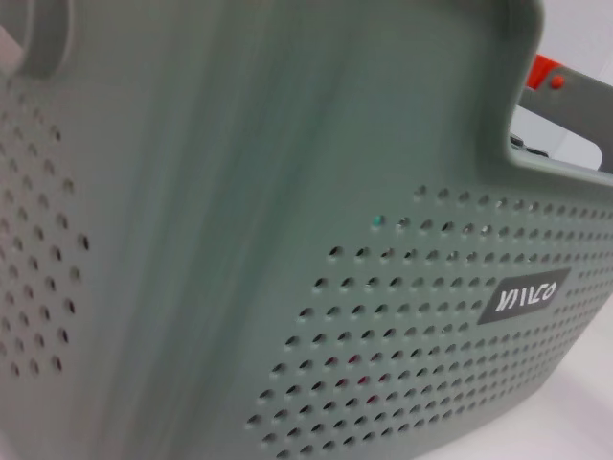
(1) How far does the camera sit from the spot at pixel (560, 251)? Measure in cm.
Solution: 23.2 centimetres.
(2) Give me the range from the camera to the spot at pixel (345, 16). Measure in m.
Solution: 0.114 metres.
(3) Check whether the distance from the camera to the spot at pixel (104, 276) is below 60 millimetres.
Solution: No.
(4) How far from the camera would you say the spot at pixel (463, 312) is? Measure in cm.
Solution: 21.0 centimetres.
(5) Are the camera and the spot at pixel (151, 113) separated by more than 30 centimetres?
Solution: No.
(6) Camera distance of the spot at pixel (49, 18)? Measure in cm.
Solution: 14.4 centimetres.
